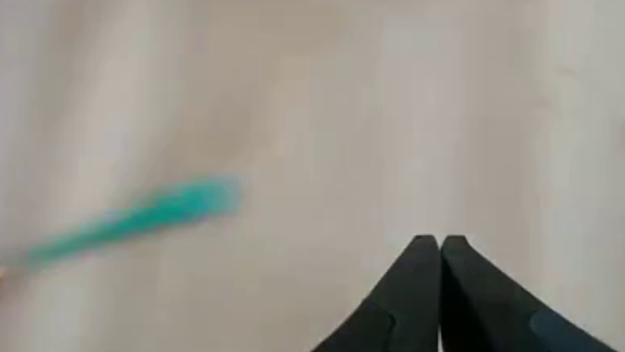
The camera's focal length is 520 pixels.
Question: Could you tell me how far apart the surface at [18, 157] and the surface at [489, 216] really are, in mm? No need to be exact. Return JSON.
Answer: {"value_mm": 237}

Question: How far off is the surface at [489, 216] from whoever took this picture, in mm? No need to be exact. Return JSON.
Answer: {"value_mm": 251}

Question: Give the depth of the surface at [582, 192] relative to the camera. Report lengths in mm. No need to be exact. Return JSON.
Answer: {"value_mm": 250}

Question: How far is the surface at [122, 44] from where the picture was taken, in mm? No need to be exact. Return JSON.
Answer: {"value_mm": 287}

